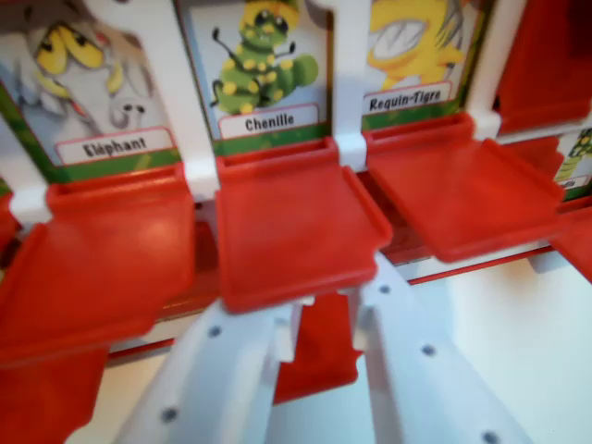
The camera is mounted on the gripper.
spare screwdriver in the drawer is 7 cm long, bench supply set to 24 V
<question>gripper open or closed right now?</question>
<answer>Slightly open, narrow gap</answer>
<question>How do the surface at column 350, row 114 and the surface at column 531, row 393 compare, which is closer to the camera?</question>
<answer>the surface at column 350, row 114</answer>
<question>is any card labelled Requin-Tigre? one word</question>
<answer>Yes</answer>
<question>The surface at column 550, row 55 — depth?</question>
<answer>0.064 meters</answer>
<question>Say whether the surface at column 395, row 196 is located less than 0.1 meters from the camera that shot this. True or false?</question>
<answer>true</answer>
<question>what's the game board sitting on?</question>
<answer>It's on a plain white surface.</answer>
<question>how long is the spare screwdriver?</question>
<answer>7 cm</answer>
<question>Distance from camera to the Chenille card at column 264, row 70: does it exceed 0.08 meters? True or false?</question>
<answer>false</answer>
